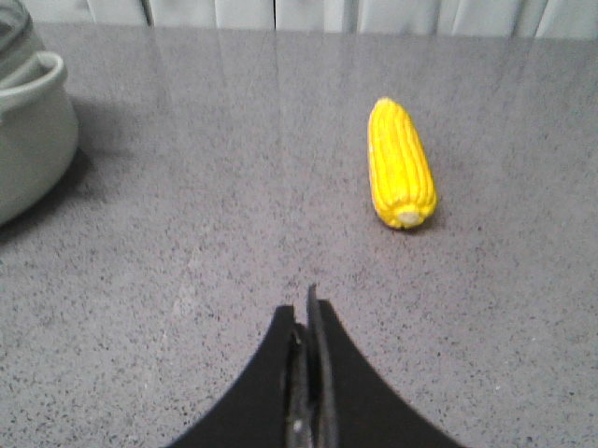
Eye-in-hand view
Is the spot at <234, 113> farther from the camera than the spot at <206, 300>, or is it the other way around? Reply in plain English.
Of the spot at <234, 113> and the spot at <206, 300>, the one farther from the camera is the spot at <234, 113>.

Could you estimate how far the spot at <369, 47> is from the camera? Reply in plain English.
From the viewpoint of this photo, the spot at <369, 47> is 66.0 cm away.

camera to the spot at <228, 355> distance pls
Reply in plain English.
Along the camera's viewing axis, the spot at <228, 355> is 30.9 cm out.

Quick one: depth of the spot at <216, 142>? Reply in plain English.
The distance between the lens and the spot at <216, 142> is 48.9 cm.

